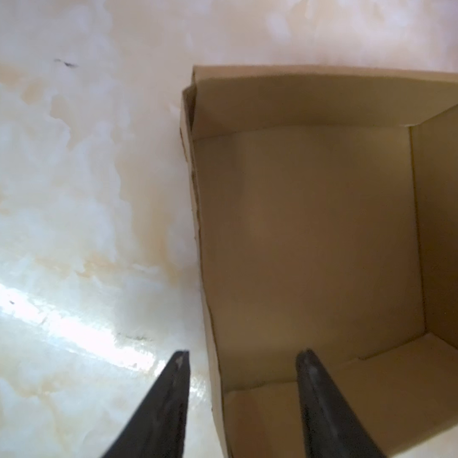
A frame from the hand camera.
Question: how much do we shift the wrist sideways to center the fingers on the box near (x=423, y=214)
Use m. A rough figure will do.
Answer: 0.12 metres to the right

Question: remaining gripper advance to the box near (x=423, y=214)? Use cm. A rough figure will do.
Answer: 10 centimetres

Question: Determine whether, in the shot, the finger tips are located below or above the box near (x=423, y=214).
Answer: below

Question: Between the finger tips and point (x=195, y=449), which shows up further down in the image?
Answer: point (x=195, y=449)

